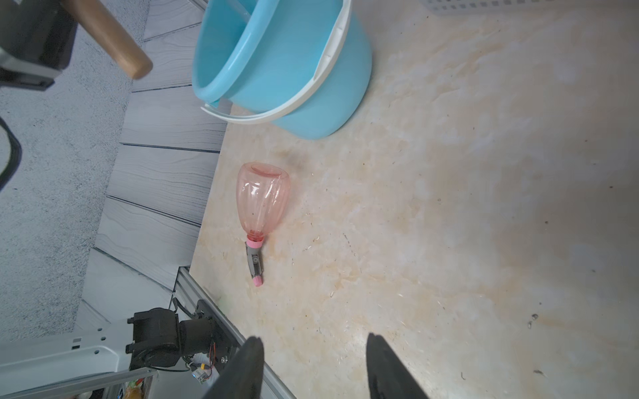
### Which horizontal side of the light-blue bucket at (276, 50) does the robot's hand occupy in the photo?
right

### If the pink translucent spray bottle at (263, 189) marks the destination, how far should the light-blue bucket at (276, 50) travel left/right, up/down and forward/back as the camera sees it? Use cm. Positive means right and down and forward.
(-4.1, 11.1, 12.3)

